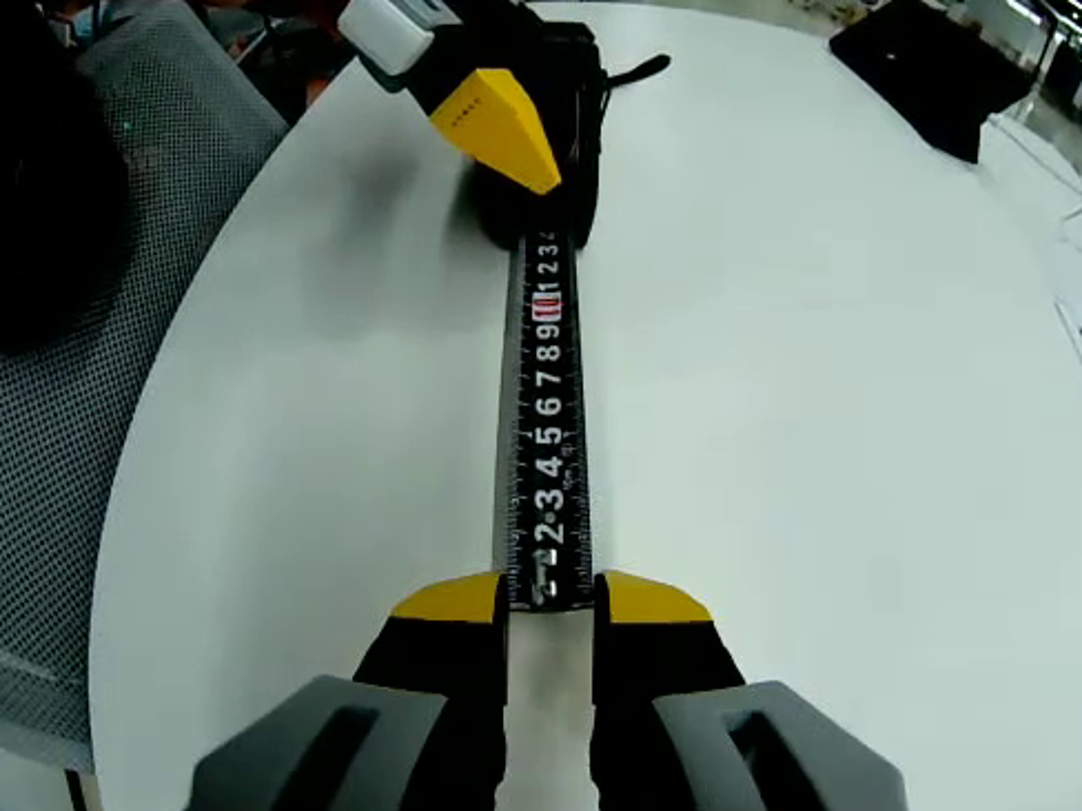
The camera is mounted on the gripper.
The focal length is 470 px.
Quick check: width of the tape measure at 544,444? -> I'd estimate 2.4 cm.
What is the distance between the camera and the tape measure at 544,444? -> Its depth is about 12.9 cm.
